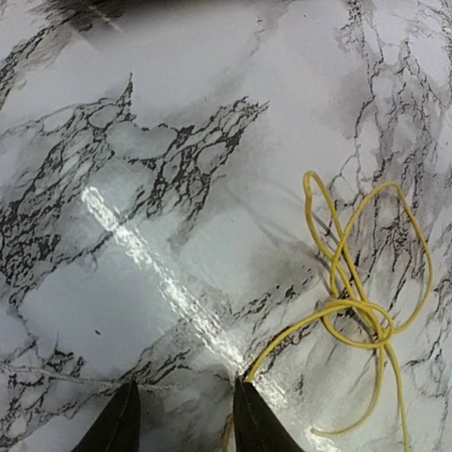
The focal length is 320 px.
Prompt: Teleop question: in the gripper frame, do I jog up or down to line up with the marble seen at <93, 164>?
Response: up

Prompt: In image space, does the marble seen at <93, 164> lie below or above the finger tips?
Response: above

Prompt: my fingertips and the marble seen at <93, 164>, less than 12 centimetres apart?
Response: yes

